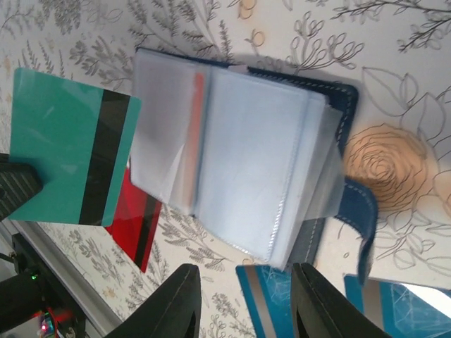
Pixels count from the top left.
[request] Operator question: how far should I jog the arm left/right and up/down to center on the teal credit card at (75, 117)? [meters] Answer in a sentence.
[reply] The horizontal and vertical correction to target the teal credit card at (75, 117) is 0.09 m to the left and 0.03 m up.
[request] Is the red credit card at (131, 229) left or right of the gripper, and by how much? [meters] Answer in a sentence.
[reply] With respect to the gripper tips, the lateral displacement of the red credit card at (131, 229) is 0.11 m to the left.
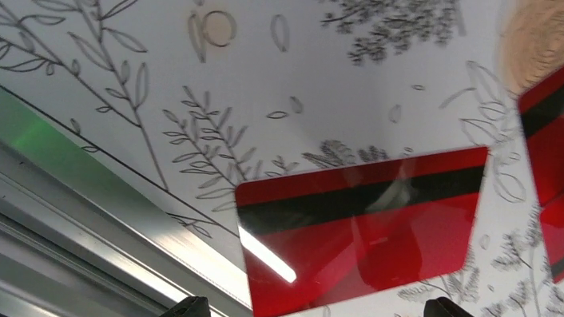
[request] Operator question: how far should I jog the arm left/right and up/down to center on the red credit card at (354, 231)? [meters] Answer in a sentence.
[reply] The horizontal and vertical correction to target the red credit card at (354, 231) is 0.01 m to the right and 0.01 m up.
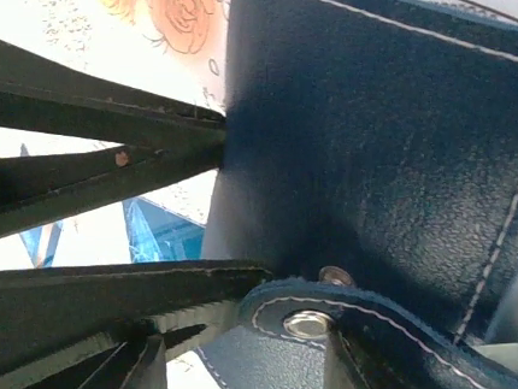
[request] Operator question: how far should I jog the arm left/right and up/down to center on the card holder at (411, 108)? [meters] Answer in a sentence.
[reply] The horizontal and vertical correction to target the card holder at (411, 108) is 0.02 m to the right and 0.05 m up.
